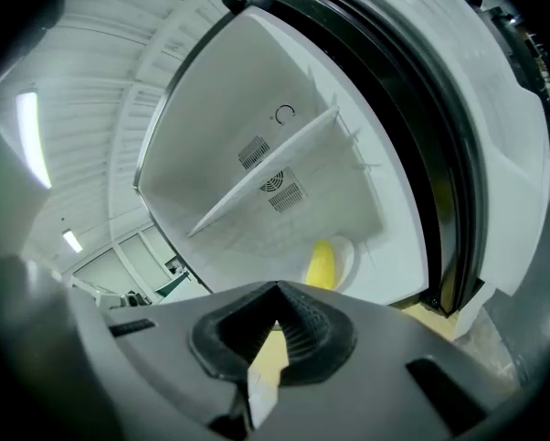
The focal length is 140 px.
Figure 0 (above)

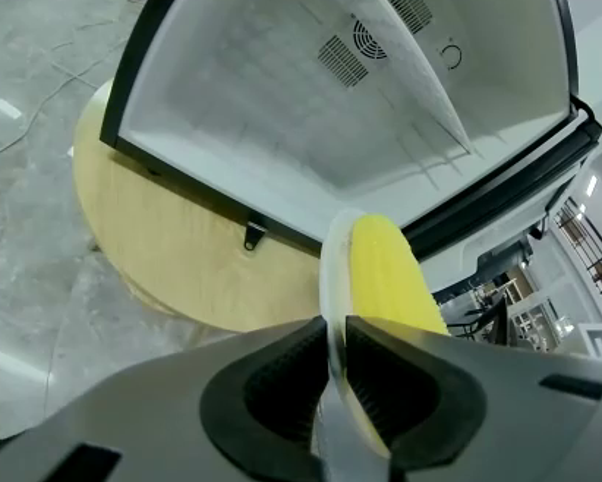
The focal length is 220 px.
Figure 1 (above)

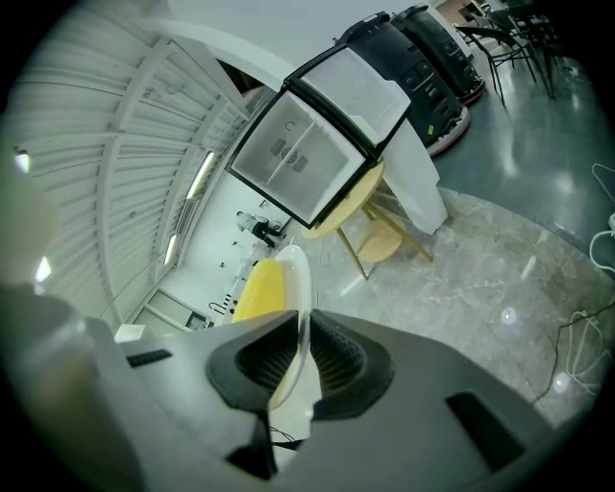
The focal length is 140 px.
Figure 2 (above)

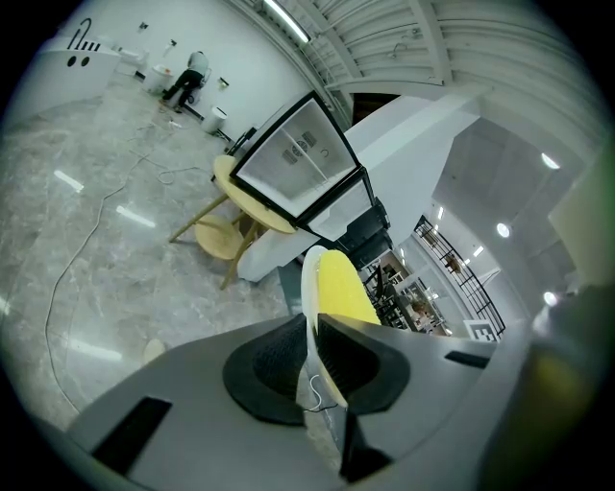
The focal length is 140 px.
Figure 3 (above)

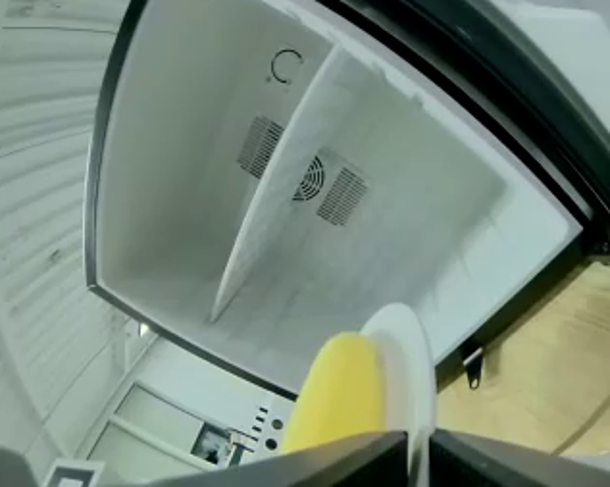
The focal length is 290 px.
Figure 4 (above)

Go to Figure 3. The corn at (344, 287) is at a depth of 12.6 cm.
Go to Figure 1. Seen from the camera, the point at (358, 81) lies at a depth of 32.0 cm.
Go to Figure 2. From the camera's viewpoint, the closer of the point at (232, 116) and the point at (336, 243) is the point at (336, 243).
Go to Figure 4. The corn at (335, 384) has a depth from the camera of 13.5 cm.
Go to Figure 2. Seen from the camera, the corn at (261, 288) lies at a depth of 13.5 cm.
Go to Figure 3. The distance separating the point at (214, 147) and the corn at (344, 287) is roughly 335.8 cm.
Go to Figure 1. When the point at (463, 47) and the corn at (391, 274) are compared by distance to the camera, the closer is the corn at (391, 274).
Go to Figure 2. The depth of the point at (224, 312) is 212.7 cm.
